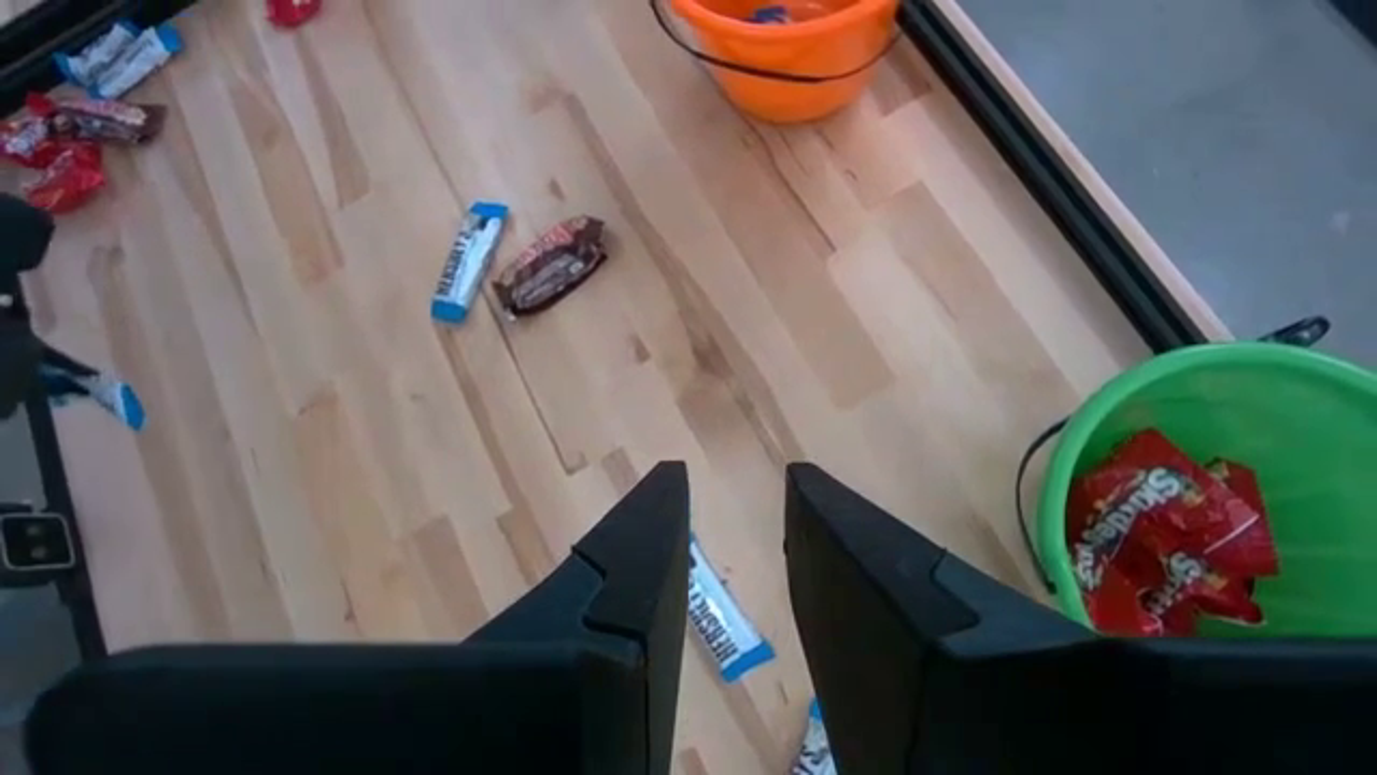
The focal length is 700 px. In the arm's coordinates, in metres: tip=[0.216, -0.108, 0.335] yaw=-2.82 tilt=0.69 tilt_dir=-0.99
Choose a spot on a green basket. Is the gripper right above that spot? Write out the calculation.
Green basket: at (1330, 487)
Spot straight below the gripper: (817, 573)
Gap right in the image ~ 0.239 m
Gap up in the image ~ 0.034 m
Image right, in the arm's axes = (cos(yaw), sin(yaw)) = (cos(-2.82), sin(-2.82)) = (-0.949, -0.316)
Image up, in the arm's axes = (-sin(yaw), cos(yaw)) = (0.316, -0.949)
Move = gap right * image right + gap up * image up = 0.239 * (-0.949, -0.316) + 0.034 * (0.316, -0.949) = (-0.216, -0.108) m
New position = tip + move = (0.216, -0.108) + (-0.216, -0.108) = (0.000, -0.216) m
Distance to move = sqrt((-0.216)**2 + (-0.108)**2) = 0.241 m
Lined up (within 0.02 m)? 0.241 >= 0.02, so no
